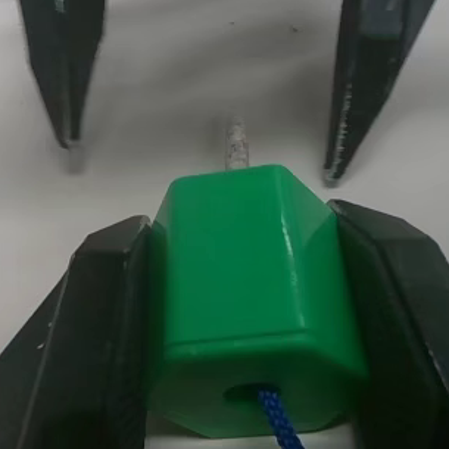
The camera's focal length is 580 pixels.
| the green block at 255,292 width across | 2.7 cm |
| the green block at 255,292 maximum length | 3.9 cm |
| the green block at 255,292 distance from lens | 7.3 cm |
